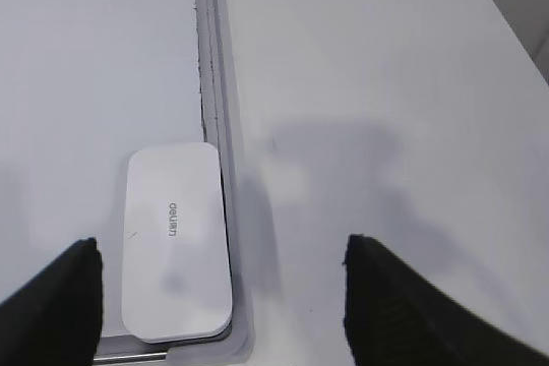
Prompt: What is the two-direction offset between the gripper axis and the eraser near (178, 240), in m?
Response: left 0.023, then down 0.087

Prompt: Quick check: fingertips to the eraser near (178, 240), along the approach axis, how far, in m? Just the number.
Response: 0.147

